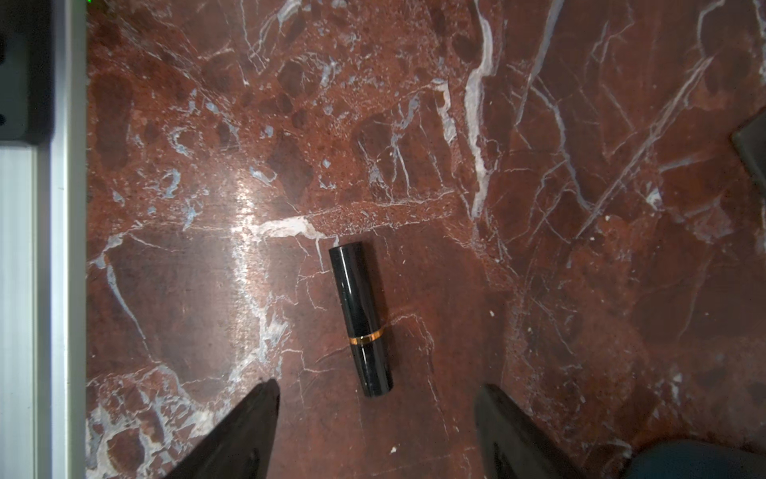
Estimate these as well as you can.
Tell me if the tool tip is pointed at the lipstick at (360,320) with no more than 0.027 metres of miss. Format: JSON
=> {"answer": true}
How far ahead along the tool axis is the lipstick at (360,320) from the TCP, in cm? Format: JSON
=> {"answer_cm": 4.8}
